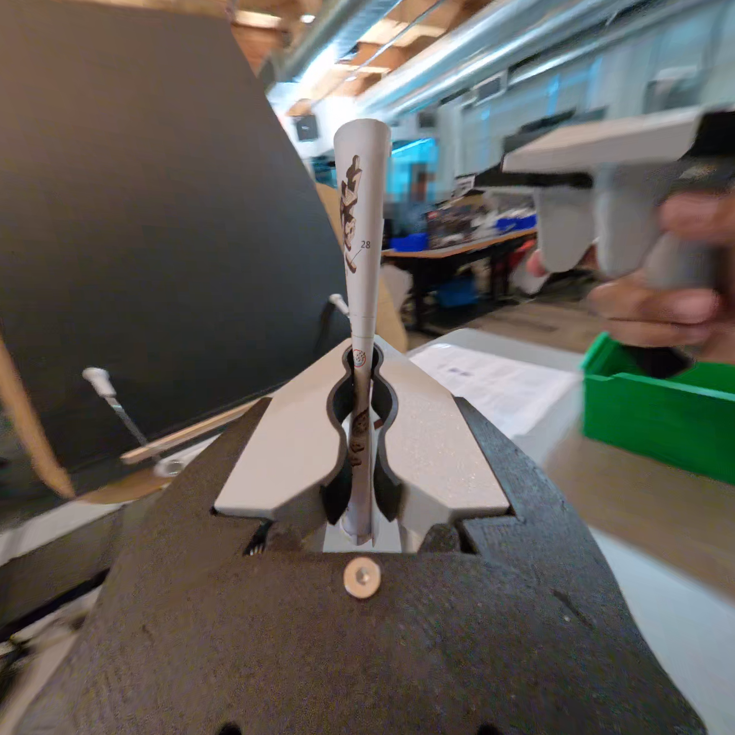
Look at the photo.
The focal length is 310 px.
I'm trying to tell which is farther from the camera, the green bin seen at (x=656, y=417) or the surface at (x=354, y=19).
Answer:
surface at (x=354, y=19)
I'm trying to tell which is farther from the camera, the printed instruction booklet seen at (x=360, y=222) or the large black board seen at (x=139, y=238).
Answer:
large black board
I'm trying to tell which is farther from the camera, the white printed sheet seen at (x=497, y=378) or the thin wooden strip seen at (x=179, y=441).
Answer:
white printed sheet
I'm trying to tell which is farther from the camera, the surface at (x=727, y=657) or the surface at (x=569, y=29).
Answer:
surface at (x=569, y=29)
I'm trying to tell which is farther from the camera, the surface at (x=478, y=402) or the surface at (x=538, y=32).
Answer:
surface at (x=538, y=32)
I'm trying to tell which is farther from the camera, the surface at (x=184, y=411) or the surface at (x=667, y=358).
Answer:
surface at (x=184, y=411)
